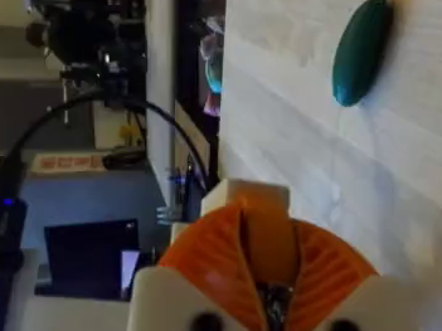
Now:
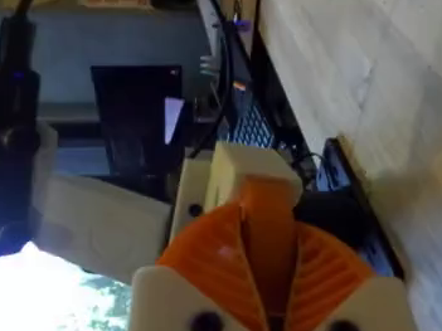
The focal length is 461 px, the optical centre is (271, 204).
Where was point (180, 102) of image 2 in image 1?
[137, 253]
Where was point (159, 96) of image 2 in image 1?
[115, 248]
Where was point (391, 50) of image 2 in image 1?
[358, 173]
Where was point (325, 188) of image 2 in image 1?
hidden
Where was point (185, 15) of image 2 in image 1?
[138, 174]
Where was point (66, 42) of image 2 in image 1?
hidden
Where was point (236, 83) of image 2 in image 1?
hidden
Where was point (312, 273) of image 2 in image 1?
on the gripper
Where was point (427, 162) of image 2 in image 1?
[415, 270]
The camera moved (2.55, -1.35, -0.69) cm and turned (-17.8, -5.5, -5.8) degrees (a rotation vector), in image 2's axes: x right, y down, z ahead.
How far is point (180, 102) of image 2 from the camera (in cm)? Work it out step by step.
In image 1: (137, 253)
Lens distortion: small
With the camera's turn undone = (137, 253) rotated by (17.8, 5.5, 5.8) degrees = (185, 97)
Disparity in x = 185 - 180 = 5 px, too small to triangulate
Depth by eye ≈ 205.7 cm
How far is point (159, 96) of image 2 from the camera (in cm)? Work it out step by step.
In image 1: (115, 248)
Lens distortion: small
With the camera's turn undone = (115, 248) rotated by (17.8, 5.5, 5.8) degrees = (164, 90)
Disparity in y = 90 - 96 = -6 px, too small to triangulate
Depth by eye ≈ 204.3 cm
